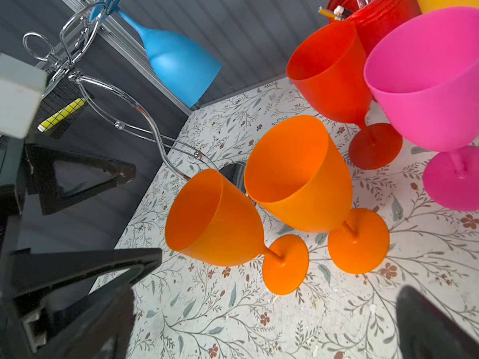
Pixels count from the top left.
If someone wants the gripper to back off from the pink goblet at x=432, y=73, which way, left or right, should they move it in the camera's view?
[1] right
[2] left
Answer: 2
Which direction word would mislead someone about where the orange goblet at x=297, y=165 is relative to the pink goblet at x=432, y=73, right or left?
[1] left
[2] right
Answer: 2
Reading the image from its top edge downward, does the orange goblet at x=297, y=165 come after the pink goblet at x=432, y=73?
[1] yes
[2] no
Answer: 1
